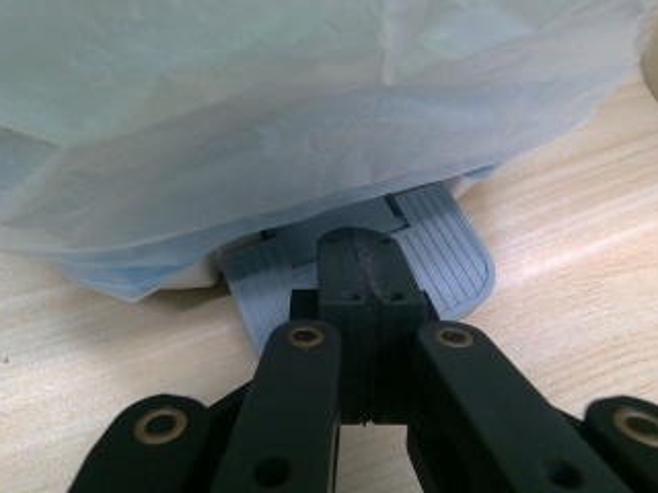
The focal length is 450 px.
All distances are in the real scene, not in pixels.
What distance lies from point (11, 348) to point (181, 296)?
50mm

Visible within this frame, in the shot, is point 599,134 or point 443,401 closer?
point 443,401

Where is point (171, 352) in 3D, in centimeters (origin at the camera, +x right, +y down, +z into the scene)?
(-4.5, 3.0, 12.5)

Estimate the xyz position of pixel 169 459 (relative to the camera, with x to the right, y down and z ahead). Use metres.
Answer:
(-0.019, 0.025, 0.052)

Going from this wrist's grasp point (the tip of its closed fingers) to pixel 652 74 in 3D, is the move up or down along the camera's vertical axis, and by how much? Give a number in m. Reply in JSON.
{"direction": "up", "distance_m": 0.083}

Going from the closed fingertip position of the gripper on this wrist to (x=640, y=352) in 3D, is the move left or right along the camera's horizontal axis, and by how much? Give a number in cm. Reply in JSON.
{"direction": "right", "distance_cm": 8.1}

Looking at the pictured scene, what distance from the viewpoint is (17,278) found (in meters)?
0.138

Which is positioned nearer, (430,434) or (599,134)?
(430,434)

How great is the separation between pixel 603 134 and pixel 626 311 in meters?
0.087

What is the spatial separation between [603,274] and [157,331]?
0.456ft

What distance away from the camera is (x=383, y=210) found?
13.3 cm

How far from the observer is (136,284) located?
11.1cm

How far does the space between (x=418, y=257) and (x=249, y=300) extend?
0.048 metres

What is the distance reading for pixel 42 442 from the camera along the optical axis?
10.9 centimetres

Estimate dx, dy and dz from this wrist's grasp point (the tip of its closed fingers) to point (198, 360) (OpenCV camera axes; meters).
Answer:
(-0.043, 0.024, 0.010)

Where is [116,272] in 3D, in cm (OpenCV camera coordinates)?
(-5.3, 0.6, 11.0)

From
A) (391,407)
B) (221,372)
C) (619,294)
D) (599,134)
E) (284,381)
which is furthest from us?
(599,134)

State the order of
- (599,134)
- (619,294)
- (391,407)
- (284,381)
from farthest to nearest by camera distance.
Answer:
(599,134) > (619,294) > (391,407) > (284,381)

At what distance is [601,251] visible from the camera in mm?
149

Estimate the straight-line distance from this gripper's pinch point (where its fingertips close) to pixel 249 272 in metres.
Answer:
0.028

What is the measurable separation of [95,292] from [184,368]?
41 mm

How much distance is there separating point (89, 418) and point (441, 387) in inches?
3.74

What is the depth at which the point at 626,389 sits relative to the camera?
0.120 m

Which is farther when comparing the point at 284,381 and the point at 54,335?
the point at 54,335

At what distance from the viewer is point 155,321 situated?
13.1cm

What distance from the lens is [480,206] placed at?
16.0 centimetres

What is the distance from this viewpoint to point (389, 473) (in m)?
0.106
